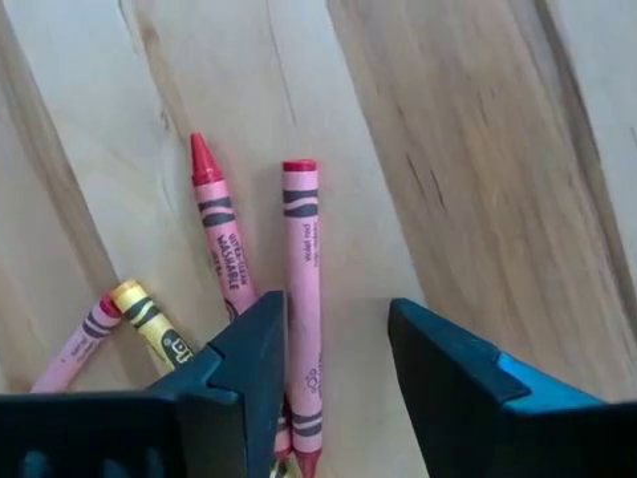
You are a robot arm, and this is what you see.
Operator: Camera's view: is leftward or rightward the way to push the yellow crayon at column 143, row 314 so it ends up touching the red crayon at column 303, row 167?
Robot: rightward
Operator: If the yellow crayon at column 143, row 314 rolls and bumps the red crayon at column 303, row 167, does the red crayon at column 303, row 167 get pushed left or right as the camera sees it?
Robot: right
